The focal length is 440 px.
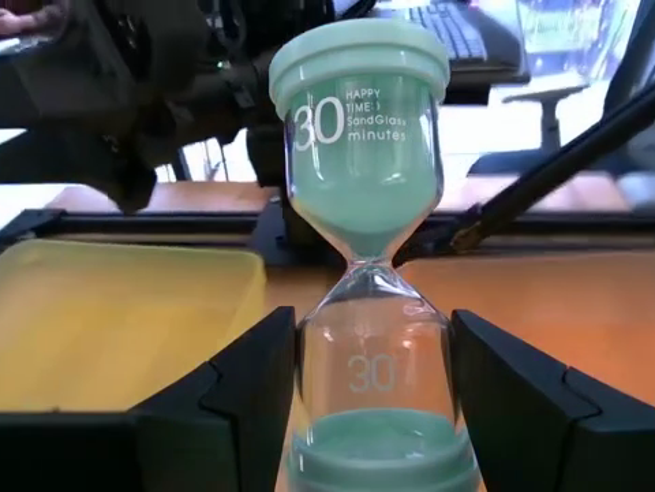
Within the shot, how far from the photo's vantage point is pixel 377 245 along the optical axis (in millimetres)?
97

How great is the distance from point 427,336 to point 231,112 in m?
0.221

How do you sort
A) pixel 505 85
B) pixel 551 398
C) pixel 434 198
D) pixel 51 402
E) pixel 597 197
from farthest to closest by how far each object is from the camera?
pixel 505 85 > pixel 597 197 > pixel 51 402 > pixel 434 198 > pixel 551 398

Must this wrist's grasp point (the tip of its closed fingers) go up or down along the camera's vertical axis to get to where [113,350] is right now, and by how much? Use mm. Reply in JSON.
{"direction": "down", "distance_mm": 72}

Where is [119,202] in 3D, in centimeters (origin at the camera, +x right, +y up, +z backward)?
(-13.5, 2.8, -28.7)

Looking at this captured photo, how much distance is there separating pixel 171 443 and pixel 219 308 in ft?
1.275

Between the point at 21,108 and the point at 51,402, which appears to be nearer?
the point at 21,108

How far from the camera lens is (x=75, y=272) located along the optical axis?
451 millimetres

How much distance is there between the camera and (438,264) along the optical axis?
35.3 cm

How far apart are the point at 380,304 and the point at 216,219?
44.3 cm

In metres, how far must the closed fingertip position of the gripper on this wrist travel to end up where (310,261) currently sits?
0.328

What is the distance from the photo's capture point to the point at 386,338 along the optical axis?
89 millimetres

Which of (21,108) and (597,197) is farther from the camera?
(597,197)

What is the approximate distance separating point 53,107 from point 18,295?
30.9 centimetres

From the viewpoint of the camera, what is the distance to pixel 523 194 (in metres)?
0.385

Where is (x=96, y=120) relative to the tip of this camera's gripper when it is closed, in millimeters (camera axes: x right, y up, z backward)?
(-119, 78, -97)

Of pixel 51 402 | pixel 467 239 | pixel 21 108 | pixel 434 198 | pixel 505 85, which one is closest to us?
pixel 434 198

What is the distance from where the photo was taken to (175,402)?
0.061m

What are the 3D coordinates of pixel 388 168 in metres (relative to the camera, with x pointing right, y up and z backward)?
(0.013, 0.016, -0.094)

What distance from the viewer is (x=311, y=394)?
0.093 metres

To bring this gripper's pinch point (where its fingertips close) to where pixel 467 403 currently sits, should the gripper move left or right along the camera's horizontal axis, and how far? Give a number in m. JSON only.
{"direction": "right", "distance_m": 0.018}

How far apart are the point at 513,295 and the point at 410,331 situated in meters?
0.319

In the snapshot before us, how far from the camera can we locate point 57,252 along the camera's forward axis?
442 mm

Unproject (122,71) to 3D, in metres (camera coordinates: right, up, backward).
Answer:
(-0.093, 0.078, -0.199)

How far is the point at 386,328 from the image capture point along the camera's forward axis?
3.53 inches

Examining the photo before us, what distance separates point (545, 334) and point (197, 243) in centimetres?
36.3
